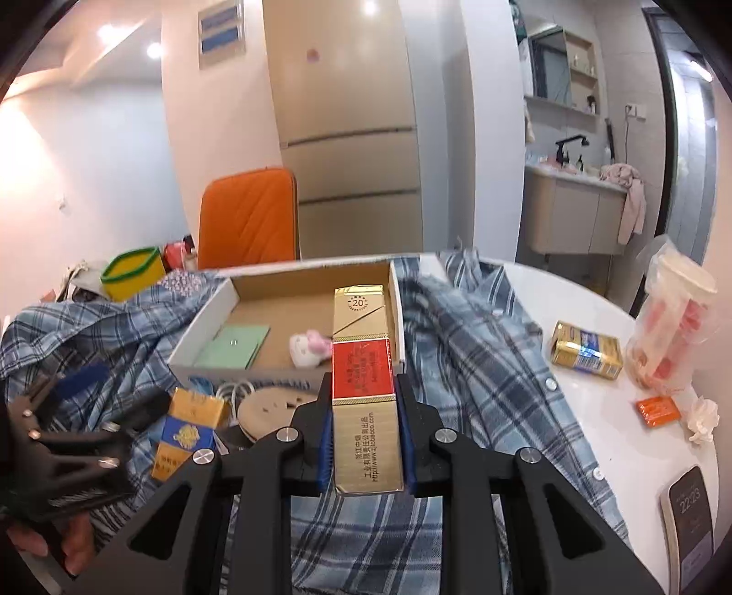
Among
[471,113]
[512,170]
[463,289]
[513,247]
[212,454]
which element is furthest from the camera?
[513,247]

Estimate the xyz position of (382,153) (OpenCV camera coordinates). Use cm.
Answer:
(6.2, -57.7, 93.0)

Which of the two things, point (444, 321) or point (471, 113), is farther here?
point (471, 113)

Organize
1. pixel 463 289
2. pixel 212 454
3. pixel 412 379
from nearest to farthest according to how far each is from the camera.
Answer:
pixel 212 454 → pixel 412 379 → pixel 463 289

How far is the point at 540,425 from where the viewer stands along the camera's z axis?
0.162 metres

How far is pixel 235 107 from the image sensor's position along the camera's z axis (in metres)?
1.175

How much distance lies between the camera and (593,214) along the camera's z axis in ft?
3.404

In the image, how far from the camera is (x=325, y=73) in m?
0.747

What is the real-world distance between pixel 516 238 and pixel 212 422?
1.352 m

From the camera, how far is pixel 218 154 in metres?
1.333

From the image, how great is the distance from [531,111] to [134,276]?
1.931 metres

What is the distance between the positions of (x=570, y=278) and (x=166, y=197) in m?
4.052

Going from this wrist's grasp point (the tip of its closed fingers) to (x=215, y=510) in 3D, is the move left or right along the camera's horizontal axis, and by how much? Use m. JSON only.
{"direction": "left", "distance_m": 0.039}

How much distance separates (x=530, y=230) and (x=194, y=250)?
2.746 metres

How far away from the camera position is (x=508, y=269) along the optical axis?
1.356ft

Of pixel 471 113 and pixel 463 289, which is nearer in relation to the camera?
pixel 463 289

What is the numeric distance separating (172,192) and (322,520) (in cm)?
359.2

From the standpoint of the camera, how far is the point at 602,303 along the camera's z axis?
0.319 m

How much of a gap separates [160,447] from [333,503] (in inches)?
5.77

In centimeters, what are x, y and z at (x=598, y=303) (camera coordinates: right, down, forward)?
(35.6, -0.8, 32.0)

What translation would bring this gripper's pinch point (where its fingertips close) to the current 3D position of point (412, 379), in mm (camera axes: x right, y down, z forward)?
(42, 29, 123)

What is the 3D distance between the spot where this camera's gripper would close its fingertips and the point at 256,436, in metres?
0.094

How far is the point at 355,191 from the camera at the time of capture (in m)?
1.017

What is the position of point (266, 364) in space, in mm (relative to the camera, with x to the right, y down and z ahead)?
(-108, 61, 288)

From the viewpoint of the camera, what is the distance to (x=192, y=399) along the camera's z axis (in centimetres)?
19.8

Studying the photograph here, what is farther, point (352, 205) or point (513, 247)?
point (513, 247)

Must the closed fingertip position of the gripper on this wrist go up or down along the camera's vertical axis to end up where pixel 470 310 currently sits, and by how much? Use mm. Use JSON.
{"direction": "up", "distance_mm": 34}
